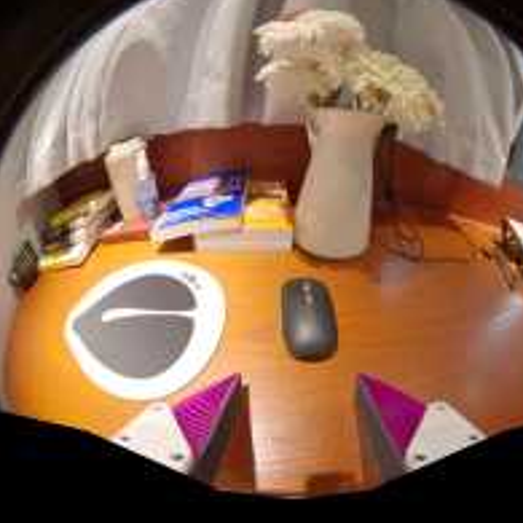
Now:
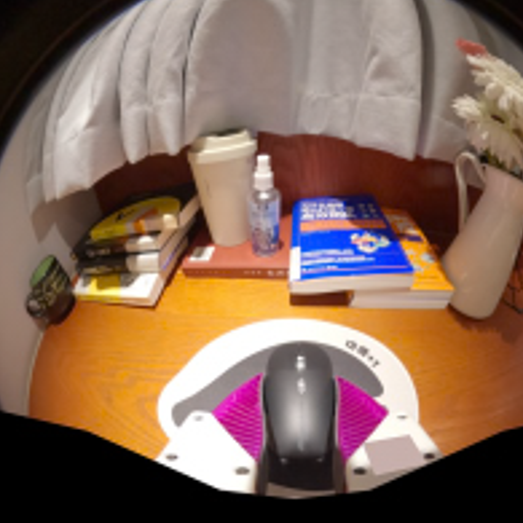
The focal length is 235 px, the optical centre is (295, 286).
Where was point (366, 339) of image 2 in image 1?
[198, 271]
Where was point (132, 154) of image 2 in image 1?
[71, 162]
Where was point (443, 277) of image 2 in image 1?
[286, 221]
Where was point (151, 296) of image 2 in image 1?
[79, 257]
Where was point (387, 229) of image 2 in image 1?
[240, 190]
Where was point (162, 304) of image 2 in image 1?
[86, 264]
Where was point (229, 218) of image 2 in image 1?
[128, 198]
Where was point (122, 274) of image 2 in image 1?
[66, 247]
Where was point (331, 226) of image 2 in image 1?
[197, 194]
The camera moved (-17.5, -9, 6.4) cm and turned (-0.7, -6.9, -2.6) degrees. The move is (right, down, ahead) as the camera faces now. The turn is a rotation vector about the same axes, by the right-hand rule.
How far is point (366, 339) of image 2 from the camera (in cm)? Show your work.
Match in image 1: (198, 271)
Lens distortion: too large to triangulate
Depth by eye ≈ 25.5 cm
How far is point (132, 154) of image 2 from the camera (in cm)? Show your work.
Match in image 1: (71, 162)
Lens distortion: too large to triangulate
Depth by eye ≈ 17.3 cm
